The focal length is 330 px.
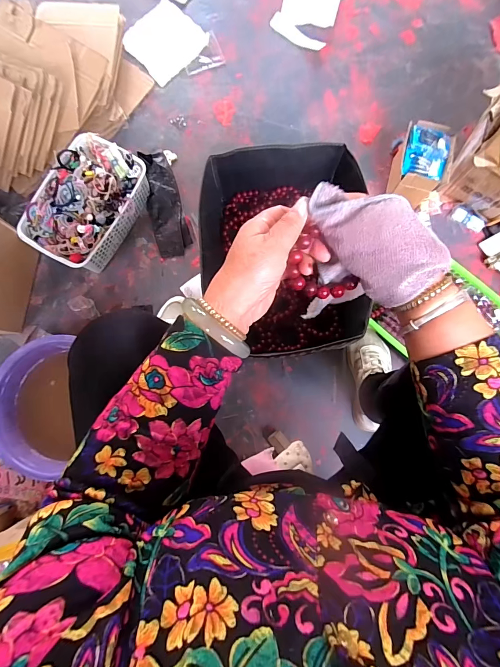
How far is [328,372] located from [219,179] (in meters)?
0.520

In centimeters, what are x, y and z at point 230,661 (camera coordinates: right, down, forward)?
(-0.9, 15.9, 16.0)

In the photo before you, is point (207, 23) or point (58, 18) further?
point (207, 23)

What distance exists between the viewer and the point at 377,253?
27.7cm

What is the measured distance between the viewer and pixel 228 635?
0.557 feet

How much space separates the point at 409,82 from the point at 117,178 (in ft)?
2.743

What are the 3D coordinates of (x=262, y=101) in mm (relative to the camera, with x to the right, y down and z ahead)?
(34, -632, 902)

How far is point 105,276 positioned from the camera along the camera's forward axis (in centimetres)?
83.6

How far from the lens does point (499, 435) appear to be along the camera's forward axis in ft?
0.849

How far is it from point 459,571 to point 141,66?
3.949ft

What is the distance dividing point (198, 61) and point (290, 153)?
0.485 meters

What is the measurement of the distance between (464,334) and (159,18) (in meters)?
1.199

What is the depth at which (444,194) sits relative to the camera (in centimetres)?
86.3

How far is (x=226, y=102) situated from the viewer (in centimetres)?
89.3

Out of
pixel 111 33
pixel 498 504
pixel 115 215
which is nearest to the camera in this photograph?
pixel 498 504

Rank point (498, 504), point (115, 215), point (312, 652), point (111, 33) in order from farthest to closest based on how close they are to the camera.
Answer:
point (111, 33) → point (115, 215) → point (498, 504) → point (312, 652)

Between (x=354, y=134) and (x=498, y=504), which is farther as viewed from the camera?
(x=354, y=134)

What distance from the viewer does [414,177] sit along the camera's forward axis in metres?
0.743

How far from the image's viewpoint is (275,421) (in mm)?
778

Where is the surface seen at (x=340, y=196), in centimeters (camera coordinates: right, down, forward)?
(8.1, -12.3, 29.7)

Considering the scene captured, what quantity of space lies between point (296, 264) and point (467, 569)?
26.4 cm

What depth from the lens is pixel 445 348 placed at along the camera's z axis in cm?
27.3

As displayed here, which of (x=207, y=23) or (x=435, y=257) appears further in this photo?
(x=207, y=23)
